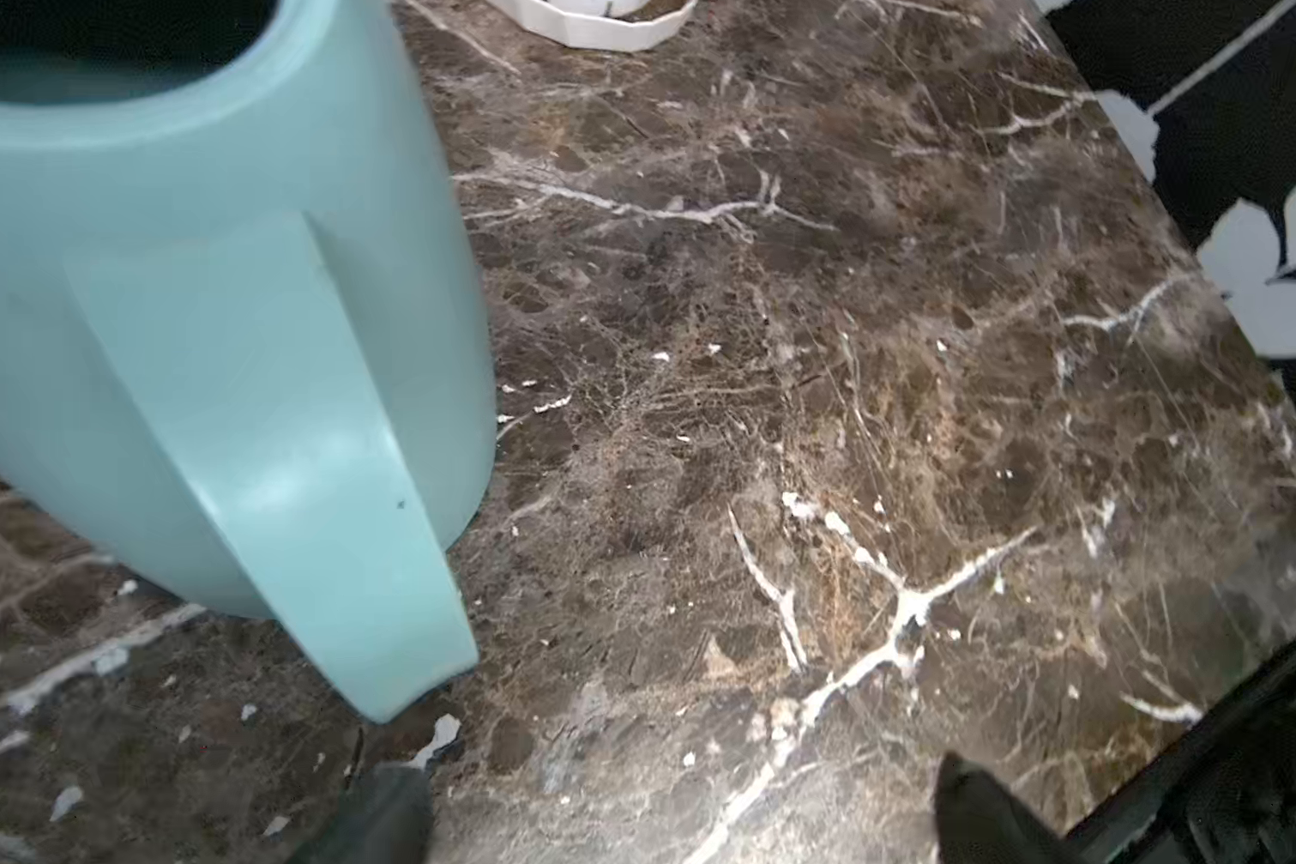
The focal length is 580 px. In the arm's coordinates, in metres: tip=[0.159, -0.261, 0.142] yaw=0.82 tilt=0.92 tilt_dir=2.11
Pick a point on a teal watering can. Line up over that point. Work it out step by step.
Teal watering can: at (176, 297)
Spot straight below the gripper: (558, 753)
Error right in the image ≈ -0.078 m
Error up in the image ≈ 0.059 m
Image right, in the arm's axes = (cos(yaw), sin(yaw)) = (cos(0.82), sin(0.82)) = (0.682, 0.731)
Image up, in the arm's axes = (-sin(yaw), cos(yaw)) = (-0.731, 0.682)
Move = error right * image right + error up * image up = -0.078 * (0.682, 0.731) + 0.059 * (-0.731, 0.682) = (-0.096, -0.017) m
New position = tip + move = (0.159, -0.261) + (-0.096, -0.017) = (0.063, -0.278) m
Length of the move = sqrt((-0.096)^2 + (-0.017)^2) = 0.097 m
Lined up before the move (within 0.02 m)? 0.097 >= 0.02, so no
